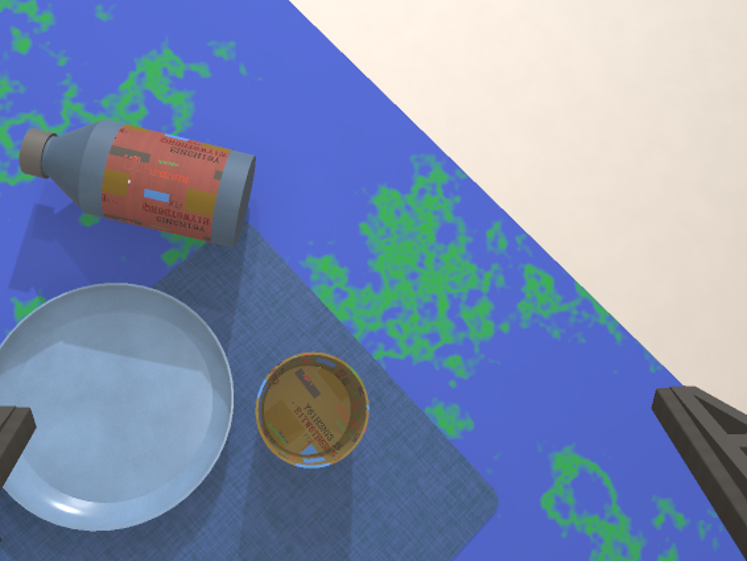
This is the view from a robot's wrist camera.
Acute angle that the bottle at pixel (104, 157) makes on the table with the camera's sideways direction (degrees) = 11
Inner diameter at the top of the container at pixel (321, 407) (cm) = 6.6
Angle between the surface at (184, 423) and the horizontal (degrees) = 0
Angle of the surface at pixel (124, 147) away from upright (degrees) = 77
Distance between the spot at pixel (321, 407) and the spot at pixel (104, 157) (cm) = 21.2
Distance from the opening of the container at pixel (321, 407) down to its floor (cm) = 4.4
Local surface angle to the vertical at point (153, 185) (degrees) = 67
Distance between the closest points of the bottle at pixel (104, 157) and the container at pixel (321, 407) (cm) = 8.3
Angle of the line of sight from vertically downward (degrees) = 15
